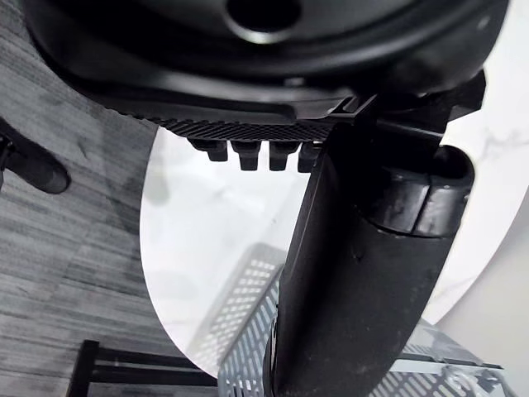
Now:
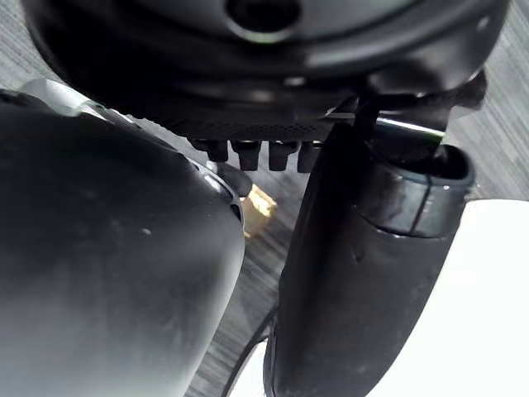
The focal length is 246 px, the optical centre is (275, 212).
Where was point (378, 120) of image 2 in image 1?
moved
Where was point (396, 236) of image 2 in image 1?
on the gripper
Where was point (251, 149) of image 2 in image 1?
on the gripper
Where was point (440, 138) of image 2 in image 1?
on the gripper
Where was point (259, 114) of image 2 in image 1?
on the gripper
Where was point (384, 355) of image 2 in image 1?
on the gripper
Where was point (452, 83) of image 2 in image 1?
on the gripper
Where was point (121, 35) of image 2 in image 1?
on the gripper
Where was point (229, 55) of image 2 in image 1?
on the gripper
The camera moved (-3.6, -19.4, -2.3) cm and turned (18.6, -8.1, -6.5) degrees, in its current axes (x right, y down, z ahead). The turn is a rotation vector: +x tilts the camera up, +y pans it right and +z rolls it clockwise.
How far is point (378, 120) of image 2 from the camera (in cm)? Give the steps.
Match in image 1: it moved, so can't triangulate
Depth by eye: about 5.1 cm
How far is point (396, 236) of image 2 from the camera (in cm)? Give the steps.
Match in image 1: it moves with the camera, so can't triangulate
Depth by eye: about 4.7 cm
